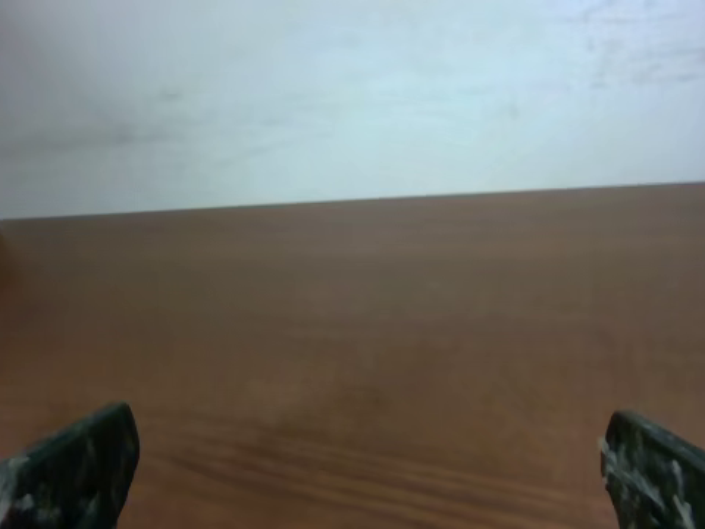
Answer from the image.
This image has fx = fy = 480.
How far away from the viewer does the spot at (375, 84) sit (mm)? 565 mm
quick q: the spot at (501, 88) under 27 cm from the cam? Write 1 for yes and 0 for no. 0
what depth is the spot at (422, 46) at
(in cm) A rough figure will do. 52 cm
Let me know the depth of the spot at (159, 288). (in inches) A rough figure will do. 22 in
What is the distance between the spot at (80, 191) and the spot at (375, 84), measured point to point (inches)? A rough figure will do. 23 in
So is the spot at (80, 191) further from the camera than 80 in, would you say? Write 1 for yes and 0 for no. 0
